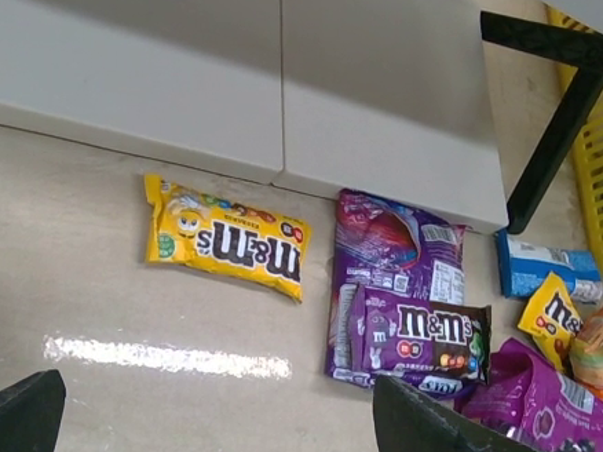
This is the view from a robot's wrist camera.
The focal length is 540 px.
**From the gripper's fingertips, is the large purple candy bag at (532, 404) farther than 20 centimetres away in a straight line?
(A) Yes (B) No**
(A) Yes

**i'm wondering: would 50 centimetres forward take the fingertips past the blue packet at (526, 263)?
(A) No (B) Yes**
(B) Yes

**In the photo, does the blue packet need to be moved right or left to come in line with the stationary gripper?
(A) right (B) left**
(B) left

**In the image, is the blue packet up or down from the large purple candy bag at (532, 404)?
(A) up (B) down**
(A) up

